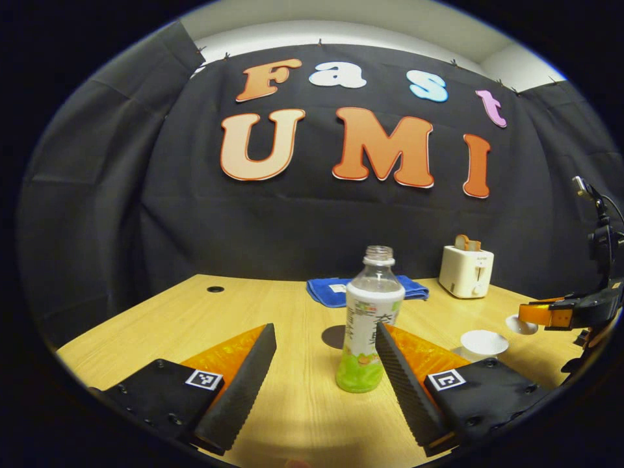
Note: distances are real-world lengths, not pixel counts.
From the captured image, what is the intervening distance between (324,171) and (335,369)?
2.027 ft

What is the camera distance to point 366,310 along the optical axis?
0.178 meters

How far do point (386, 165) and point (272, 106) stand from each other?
1.563ft

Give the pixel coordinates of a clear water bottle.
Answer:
[372, 311]

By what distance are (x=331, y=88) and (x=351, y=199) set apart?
0.506 metres

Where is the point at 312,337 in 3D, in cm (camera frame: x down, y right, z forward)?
(23.1, -0.2, 36.5)

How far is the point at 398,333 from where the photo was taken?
4.54 inches

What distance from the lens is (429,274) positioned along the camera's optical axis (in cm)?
72.5

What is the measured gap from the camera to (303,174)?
0.653 meters

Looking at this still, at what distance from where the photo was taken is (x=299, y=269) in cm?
70.4

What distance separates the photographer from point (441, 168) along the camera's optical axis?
0.640 metres

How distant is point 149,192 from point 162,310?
1.635 ft

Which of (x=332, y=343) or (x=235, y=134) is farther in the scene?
(x=235, y=134)

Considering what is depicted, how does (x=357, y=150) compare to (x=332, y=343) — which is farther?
(x=357, y=150)

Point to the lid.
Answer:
[520,323]

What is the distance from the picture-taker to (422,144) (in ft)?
2.042

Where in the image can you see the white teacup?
[483, 344]

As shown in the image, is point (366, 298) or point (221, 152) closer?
point (366, 298)

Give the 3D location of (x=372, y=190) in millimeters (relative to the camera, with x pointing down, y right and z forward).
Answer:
(-167, 203, 666)

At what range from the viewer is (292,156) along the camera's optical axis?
0.642 meters
